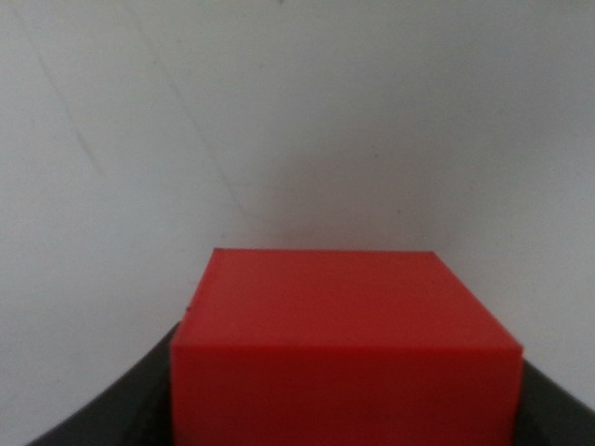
Input: So how far away from us is the red cube located at 343,346 in this picture? In metres, please. No need to be exact.
Output: About 0.08 m.
Input: Which of the spot at pixel 337,369 and the spot at pixel 376,141 is at the greater distance from the camera?
Output: The spot at pixel 376,141.
Input: Is the spot at pixel 563,169 less than 0.29 m out from the lens? True or false?
Output: True.
Input: Report the depth value at the spot at pixel 505,257. In metres, please. No need to be exact.
Output: About 0.15 m.
Input: What's the camera's distance to the spot at pixel 119,84? In metres, please. No need to be exact.
Output: About 0.13 m.
Input: How far does the spot at pixel 138,270 lie from the point of view of this shot? In metres, please. No need to be exact.
Output: About 0.14 m.
